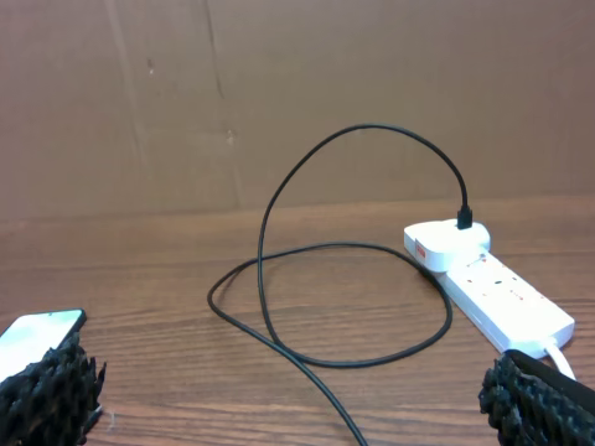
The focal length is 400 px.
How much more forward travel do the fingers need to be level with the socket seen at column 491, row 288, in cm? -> 23.2
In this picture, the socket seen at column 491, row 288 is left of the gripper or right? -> right
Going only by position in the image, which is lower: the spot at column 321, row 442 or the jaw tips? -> the spot at column 321, row 442
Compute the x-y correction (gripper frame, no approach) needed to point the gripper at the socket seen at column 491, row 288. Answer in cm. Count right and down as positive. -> (16.9, 13.2)
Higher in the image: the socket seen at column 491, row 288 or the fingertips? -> the socket seen at column 491, row 288
